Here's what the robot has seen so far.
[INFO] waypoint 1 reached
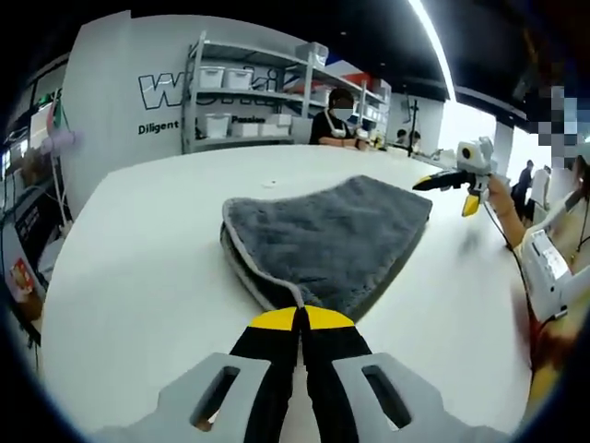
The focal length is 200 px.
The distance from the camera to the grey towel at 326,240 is 20.8 cm.
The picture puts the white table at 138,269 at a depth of 16.0 cm.
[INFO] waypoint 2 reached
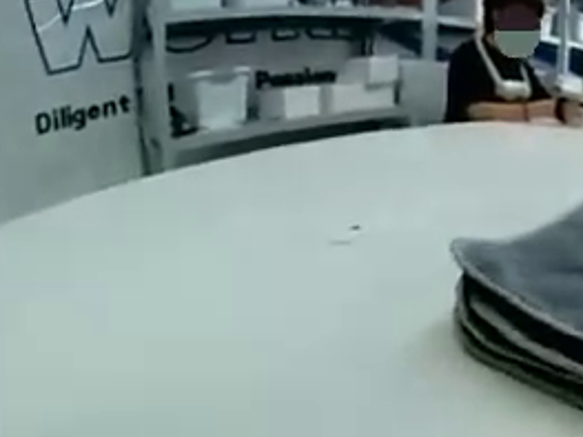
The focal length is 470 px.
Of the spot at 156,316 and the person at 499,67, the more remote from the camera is the person at 499,67.
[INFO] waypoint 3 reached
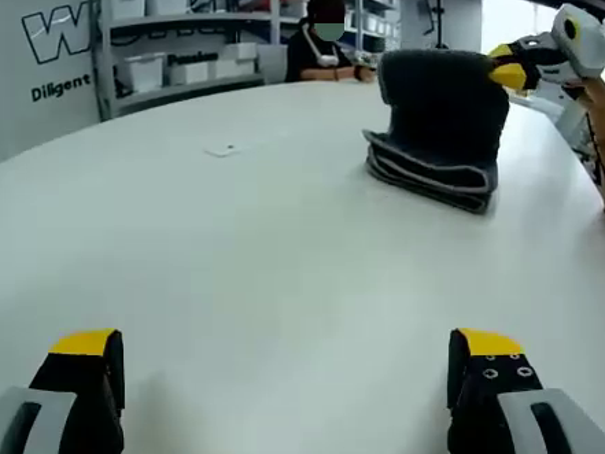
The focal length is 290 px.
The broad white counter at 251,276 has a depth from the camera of 19.7 cm.
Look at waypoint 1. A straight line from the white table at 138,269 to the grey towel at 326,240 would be 21.7 cm long.
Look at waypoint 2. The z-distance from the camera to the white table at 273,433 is 19.4 cm.
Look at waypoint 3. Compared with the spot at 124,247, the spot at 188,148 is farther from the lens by 21.5 cm.
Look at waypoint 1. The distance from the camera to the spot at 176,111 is 174.3 cm.
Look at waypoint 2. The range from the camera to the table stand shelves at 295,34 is 277.9 cm.
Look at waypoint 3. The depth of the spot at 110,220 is 25.0 cm.
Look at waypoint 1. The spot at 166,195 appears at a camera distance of 34.1 cm.
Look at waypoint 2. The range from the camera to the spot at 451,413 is 18.7 cm.
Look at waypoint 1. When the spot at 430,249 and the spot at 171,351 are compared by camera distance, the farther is the spot at 430,249.
